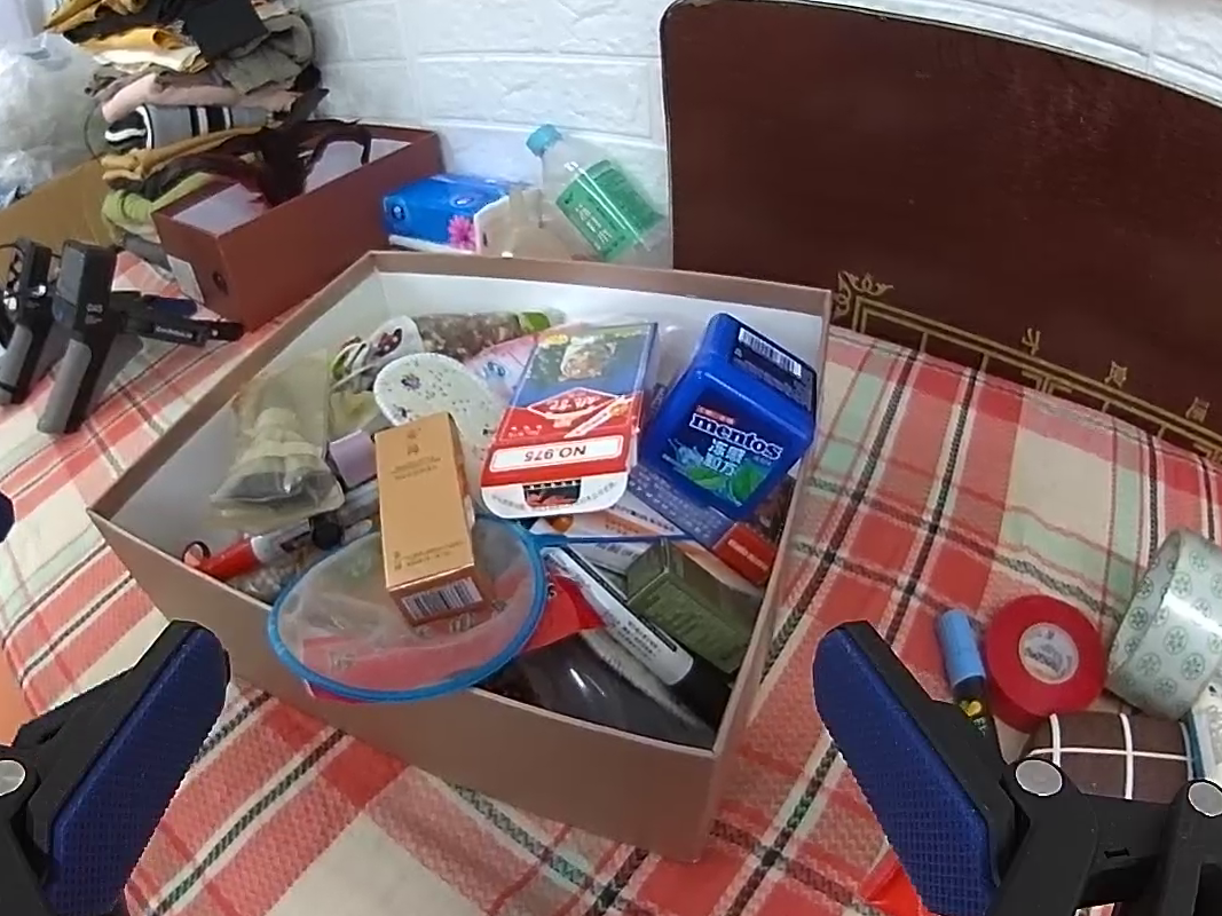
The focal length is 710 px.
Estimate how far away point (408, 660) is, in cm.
20.6
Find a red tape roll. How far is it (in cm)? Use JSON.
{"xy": [1045, 653], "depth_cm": 26.0}
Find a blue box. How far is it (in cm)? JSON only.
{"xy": [733, 426], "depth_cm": 25.0}
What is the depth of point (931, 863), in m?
0.065
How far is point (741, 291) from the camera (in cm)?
36.2
